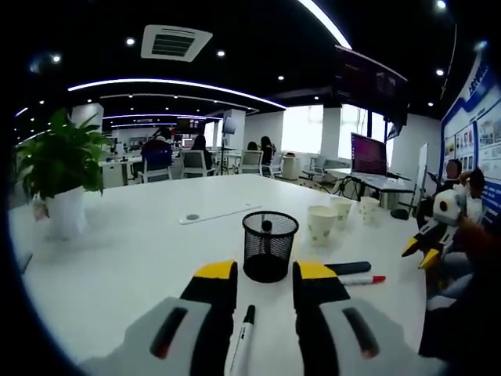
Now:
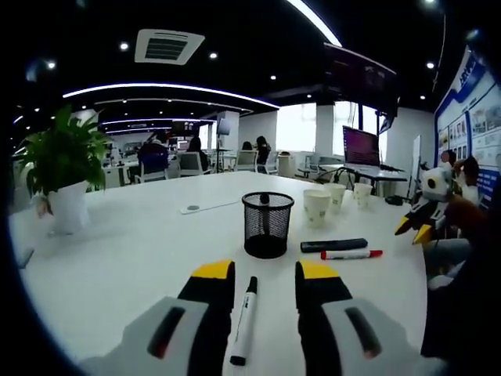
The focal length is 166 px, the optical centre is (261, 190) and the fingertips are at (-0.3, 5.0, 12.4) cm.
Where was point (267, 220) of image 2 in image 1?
[268, 247]
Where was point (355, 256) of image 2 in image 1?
[357, 282]
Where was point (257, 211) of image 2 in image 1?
[259, 238]
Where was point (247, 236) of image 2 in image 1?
[247, 257]
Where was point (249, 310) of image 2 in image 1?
[245, 340]
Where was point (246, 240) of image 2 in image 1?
[245, 260]
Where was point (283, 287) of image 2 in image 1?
[281, 314]
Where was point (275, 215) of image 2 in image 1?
[276, 243]
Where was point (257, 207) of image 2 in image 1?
[258, 234]
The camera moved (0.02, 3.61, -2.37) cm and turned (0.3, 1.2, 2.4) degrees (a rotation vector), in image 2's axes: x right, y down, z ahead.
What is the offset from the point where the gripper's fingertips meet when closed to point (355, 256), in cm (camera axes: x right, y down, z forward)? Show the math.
Match in image 1: (357, 282)
Lens distortion: too large to triangulate
Depth ≈ 25.3 cm
Right of the camera ≈ 17.2 cm
Down from the camera ≈ 12.2 cm
Offset = (right, down, depth) − fingertips = (17.2, 12.2, 25.3) − (-0.3, 5.0, 12.4) = (17.5, 7.2, 12.9) cm
Would closing now pinch that exact spot? no
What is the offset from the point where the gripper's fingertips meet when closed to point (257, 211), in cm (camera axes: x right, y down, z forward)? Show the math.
Match in image 1: (259, 238)
Lens distortion: small
Corrected for the turn = (259, 238) rotated by (-0.3, -1.2, -2.4) degrees = (258, 239)
Parallax in y = 239 − 211 = 28 px
Pixels from centre = 239 − 190 = 49 px
Depth = (focal length × move down − pixels from centre × move ahead) / parallax = (166 × 3.61 − 49 × (-2.37)) / 28 = (599.26 − (-116.13)) / 28 = 715.39 / 28 = 25.5 cm
Right of the camera = (x − centre x) × depth / focal length = (257 − 261) × 25.5 / 166 = -0.6 cm
Down from the camera = (y − centre y) × depth / focal length = (211 − 190) × 25.5 / 166 = 3.2 cm
Offset = (right, down, depth) − fingertips = (-0.6, 3.2, 25.5) − (-0.3, 5.0, 12.4) = (-0.3, -1.8, 13.1) cm
Would closing now pinch that exact spot? no
